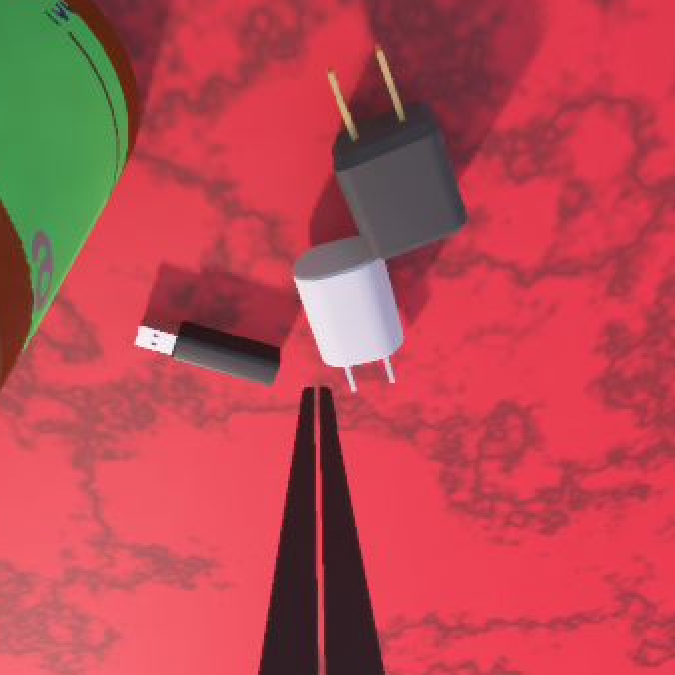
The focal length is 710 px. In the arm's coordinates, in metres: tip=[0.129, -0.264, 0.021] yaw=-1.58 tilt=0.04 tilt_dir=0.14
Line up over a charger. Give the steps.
Charger: at (348, 304)
Spot straight below the gripper: (314, 200)
Error right in the picture ≈ 0.009 m
Error up in the picture ≈ -0.023 m
Picture right, in the arm's axes = (cos(yaw), sin(yaw)) = (cos(-1.58), sin(-1.58)) = (-0.009, -1.000)
Picture up, in the arm's axes = (-sin(yaw), cos(yaw)) = (1.000, -0.009)
Move = error right × picture right + error up × picture up = 0.009 × (-0.009, -1.000) + (-0.023) × (1.000, -0.009) = (-0.023, -0.009) m
New position = tip + move = (0.129, -0.264) + (-0.023, -0.009) = (0.106, -0.273) m
Distance to move = √((-0.023)² + (-0.009)²) = 0.025 m
Lined up already (within 0.02 m)? 0.025 ≥ 0.02, so no
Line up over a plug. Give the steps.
Plug: at (396, 174)
Spot straight below the gripper: (314, 200)
Error right in the picture ≈ 0.021 m
Error up in the picture ≈ 0.017 m
Picture right, in the arm's axes = (cos(yaw), sin(yaw)) = (cos(-1.58), sin(-1.58)) = (-0.009, -1.000)
Picture up, in the arm's axes = (-sin(yaw), cos(yaw)) = (1.000, -0.009)
Move = error right × picture right + error up × picture up = 0.021 × (-0.009, -1.000) + 0.017 × (1.000, -0.009) = (0.017, -0.021) m
New position = tip + move = (0.129, -0.264) + (0.017, -0.021) = (0.146, -0.285) m
Distance to move = √(0.017² + (-0.021)²) = 0.027 m
Lined up already (within 0.02 m)? 0.027 ≥ 0.02, so no
